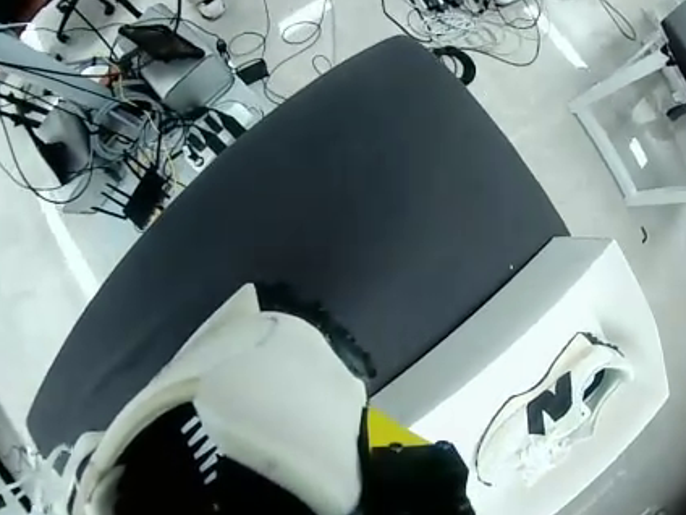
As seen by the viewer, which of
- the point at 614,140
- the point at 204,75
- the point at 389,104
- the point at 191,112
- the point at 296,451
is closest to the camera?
the point at 296,451

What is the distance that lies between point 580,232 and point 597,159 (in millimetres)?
368

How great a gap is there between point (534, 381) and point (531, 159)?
1.065 meters

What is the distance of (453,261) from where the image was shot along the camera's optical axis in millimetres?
450

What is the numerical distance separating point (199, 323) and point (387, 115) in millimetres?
399

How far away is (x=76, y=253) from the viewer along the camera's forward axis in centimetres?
123.2

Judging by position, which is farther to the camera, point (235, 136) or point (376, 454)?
point (235, 136)

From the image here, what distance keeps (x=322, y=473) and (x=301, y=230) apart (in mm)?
396

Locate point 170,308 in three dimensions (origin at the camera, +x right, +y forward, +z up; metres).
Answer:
(-0.260, 0.464, -0.072)

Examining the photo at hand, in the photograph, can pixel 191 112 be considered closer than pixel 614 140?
Yes

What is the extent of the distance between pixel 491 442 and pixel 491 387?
91mm

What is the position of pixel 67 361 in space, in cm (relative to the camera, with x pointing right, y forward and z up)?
(-53.6, 47.7, -18.6)

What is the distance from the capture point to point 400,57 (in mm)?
442

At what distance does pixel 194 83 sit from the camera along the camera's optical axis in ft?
3.070

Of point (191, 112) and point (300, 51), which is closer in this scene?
point (191, 112)

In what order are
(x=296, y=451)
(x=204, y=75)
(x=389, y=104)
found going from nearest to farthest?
1. (x=296, y=451)
2. (x=389, y=104)
3. (x=204, y=75)

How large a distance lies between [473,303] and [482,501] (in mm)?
336

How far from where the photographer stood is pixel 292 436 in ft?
0.253

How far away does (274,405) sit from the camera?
0.268 ft

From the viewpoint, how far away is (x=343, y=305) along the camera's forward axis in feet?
1.500

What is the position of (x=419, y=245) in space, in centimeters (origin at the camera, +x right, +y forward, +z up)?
(10.3, 45.1, 1.7)

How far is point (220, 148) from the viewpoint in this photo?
1.059 metres

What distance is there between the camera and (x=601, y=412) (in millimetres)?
361
